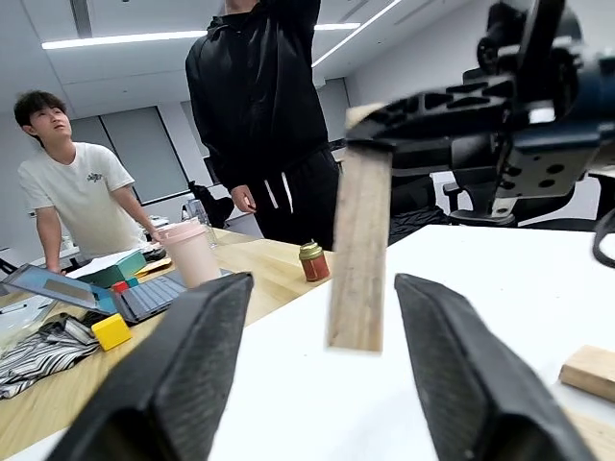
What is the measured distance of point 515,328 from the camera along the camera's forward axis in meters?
0.309

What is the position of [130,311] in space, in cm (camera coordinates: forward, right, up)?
(67.6, -43.0, -14.0)

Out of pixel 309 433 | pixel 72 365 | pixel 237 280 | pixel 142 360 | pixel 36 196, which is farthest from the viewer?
pixel 36 196

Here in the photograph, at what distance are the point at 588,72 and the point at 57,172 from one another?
170.5cm

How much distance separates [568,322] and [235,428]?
0.351 metres

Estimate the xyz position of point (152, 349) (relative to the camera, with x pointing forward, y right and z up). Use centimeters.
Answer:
(6.1, -3.4, -2.0)

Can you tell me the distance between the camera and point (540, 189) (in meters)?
0.163

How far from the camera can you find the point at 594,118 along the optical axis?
13.4 cm

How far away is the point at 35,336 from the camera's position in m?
0.594

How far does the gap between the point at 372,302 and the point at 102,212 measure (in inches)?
64.56

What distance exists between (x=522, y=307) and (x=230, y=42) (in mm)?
1017

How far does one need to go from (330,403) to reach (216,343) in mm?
247

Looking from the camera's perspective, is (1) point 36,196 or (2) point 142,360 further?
(1) point 36,196

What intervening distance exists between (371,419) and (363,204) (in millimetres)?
202

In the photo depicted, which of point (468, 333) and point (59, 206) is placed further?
point (59, 206)

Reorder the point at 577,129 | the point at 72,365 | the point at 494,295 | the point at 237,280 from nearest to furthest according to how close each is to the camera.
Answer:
the point at 237,280, the point at 577,129, the point at 494,295, the point at 72,365

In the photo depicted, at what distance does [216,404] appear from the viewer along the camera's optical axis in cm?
7.4

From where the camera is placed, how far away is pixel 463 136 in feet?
0.525

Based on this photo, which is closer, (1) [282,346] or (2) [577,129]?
(2) [577,129]

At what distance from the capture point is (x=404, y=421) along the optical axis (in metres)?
0.247

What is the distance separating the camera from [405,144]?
0.534ft

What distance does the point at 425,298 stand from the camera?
0.077m

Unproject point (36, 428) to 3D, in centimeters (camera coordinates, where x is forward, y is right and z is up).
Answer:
(38.6, -38.1, -24.2)
